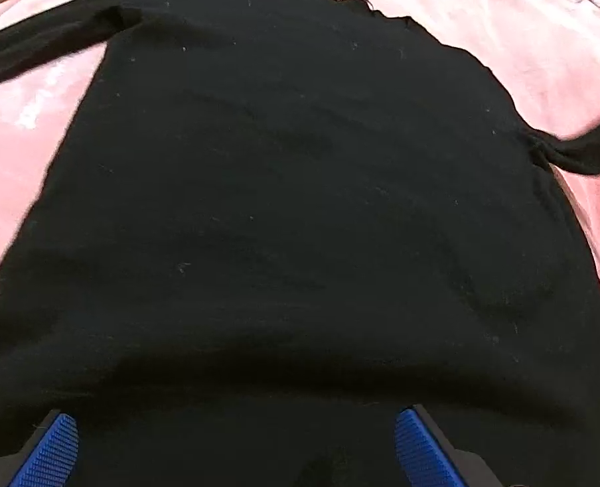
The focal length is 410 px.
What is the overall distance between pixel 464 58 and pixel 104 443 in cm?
50.7

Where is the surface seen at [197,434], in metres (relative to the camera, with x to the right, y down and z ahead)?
(-0.033, 0.064, 0.123)

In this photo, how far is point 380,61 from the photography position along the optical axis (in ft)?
1.052

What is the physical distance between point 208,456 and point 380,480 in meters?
0.067

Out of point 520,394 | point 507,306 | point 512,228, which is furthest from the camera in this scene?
point 512,228

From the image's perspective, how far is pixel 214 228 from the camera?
6.53 inches

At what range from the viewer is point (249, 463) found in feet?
0.408

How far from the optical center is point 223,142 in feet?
0.647

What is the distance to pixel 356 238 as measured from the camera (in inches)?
7.46

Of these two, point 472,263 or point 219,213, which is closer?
point 219,213

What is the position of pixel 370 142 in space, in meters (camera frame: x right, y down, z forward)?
(0.043, -0.061, 0.240)

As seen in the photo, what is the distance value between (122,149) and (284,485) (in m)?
0.159

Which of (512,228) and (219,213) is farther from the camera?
(512,228)

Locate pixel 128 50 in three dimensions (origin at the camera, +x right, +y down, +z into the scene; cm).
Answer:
(-10.2, -12.6, 22.3)

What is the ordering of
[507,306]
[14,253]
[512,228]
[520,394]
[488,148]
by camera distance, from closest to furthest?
[14,253], [520,394], [507,306], [512,228], [488,148]

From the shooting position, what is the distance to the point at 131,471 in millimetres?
111

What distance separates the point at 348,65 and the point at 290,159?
0.136 m

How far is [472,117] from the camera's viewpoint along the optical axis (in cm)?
32.7

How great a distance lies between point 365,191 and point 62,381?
0.165 meters

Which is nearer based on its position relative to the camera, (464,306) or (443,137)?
(464,306)

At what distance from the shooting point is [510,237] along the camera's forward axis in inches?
9.58

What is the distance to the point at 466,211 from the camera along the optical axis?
237 millimetres

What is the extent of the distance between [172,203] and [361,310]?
0.089 meters
